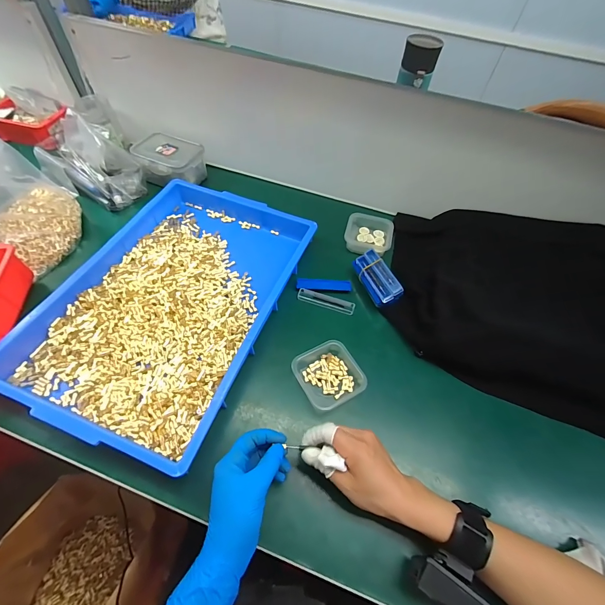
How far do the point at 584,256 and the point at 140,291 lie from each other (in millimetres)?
658

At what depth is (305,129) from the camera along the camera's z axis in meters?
0.806

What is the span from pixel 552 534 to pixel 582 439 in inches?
8.30

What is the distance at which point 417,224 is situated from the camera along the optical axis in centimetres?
60.2

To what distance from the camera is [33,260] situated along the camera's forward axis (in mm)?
508

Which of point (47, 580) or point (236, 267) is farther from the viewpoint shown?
point (47, 580)

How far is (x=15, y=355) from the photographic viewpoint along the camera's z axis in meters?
0.415

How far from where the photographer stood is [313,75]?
0.731 metres

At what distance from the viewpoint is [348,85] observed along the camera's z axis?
2.349ft

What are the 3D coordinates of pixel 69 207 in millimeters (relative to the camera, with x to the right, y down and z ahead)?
(-411, -168, 564)

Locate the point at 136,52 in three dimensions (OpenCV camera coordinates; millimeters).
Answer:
(-331, -498, 636)

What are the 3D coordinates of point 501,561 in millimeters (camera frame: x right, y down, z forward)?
(187, 243, 300)

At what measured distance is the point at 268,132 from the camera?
826mm

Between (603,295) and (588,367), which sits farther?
(588,367)

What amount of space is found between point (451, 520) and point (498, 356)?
0.272 m

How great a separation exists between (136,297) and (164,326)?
70 millimetres

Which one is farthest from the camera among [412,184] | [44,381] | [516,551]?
[412,184]

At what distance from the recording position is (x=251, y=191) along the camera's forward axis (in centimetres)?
72.2

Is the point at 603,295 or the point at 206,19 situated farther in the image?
the point at 206,19

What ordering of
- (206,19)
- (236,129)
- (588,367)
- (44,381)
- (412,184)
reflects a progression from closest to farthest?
(44,381) < (588,367) < (236,129) < (412,184) < (206,19)

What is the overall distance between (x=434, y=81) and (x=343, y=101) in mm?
2042

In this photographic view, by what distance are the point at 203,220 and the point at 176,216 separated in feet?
0.168

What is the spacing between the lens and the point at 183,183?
59.9 centimetres
